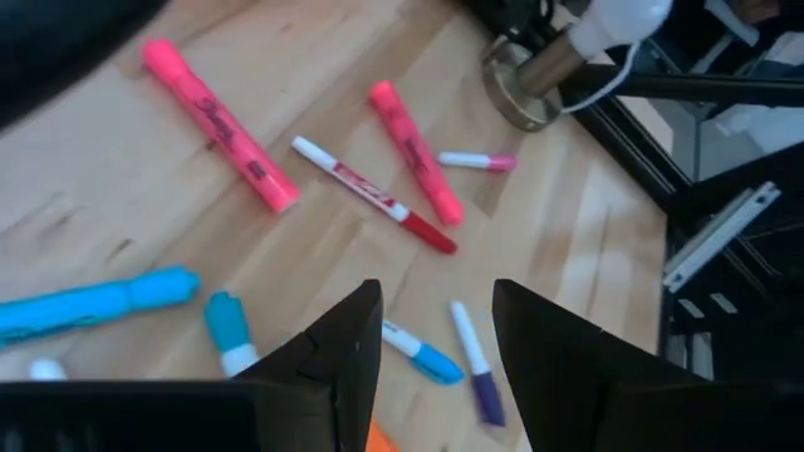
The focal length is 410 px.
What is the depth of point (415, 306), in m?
0.275
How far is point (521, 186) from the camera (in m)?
0.379
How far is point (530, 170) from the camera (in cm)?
39.6
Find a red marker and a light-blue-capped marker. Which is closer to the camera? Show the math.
Red marker: pixel (411, 221), depth ≈ 28.7 cm
Light-blue-capped marker: pixel (38, 315), depth ≈ 16.3 cm
Comparison: 16.3 < 28.7
Answer: light-blue-capped marker
